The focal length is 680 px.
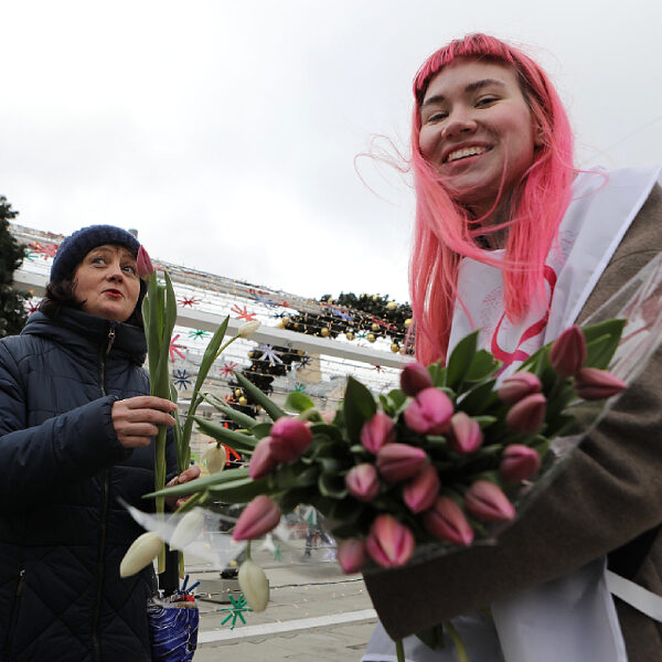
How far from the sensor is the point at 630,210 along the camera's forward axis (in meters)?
0.91

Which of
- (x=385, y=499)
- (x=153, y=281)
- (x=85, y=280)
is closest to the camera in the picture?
(x=385, y=499)

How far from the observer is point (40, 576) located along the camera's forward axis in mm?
1631

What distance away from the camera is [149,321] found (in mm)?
1470

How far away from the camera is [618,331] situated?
0.63 metres

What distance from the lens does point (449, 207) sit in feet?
3.84

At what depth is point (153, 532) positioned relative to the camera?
2.37 feet

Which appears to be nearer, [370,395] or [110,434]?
[370,395]

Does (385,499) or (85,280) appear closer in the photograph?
(385,499)

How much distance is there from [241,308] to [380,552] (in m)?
4.94

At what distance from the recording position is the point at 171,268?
17.0 feet

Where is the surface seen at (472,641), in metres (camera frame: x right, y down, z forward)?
(0.18, 0.39, 0.86)

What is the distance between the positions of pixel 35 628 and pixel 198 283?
3.79 m

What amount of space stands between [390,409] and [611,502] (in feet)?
0.85

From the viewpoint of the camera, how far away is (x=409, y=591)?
0.71 m

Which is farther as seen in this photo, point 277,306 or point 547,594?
point 277,306

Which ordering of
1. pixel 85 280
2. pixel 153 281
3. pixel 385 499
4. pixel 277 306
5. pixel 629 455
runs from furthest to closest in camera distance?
pixel 277 306 → pixel 85 280 → pixel 153 281 → pixel 629 455 → pixel 385 499

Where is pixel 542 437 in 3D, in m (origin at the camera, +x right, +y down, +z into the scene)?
(0.18, 0.09, 0.58)

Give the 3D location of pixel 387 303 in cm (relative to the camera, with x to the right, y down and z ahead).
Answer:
(55, -26, 655)

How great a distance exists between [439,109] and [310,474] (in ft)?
2.81

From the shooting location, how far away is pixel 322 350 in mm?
5715

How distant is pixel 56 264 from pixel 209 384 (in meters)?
2.63

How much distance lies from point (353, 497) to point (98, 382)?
1520 mm
